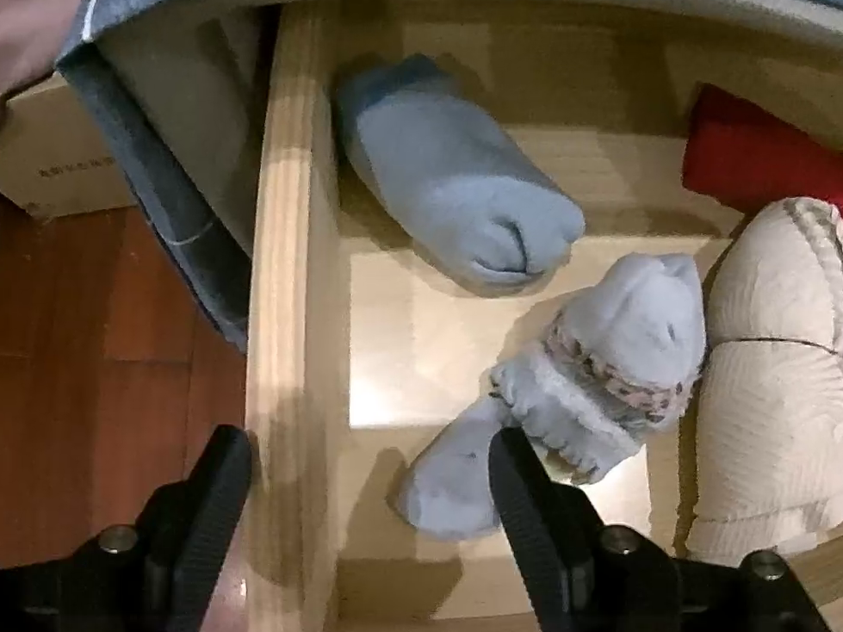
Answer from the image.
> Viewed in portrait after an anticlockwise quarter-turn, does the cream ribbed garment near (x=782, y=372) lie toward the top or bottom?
top
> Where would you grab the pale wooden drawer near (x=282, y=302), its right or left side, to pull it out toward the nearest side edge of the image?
left
